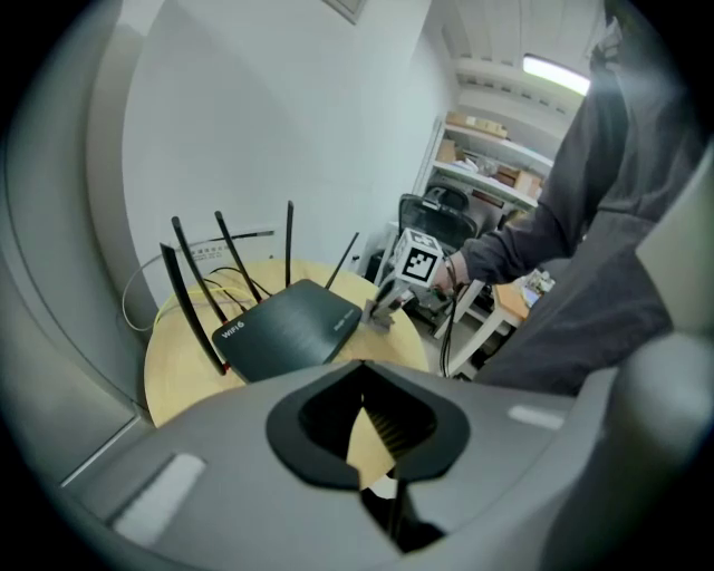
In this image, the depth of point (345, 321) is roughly 32 cm.
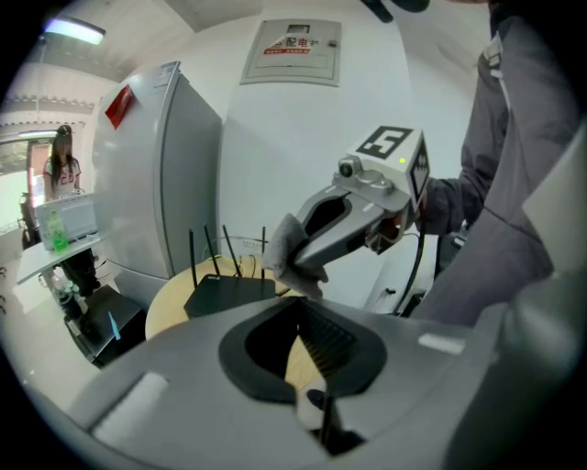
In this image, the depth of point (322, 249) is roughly 12 cm.
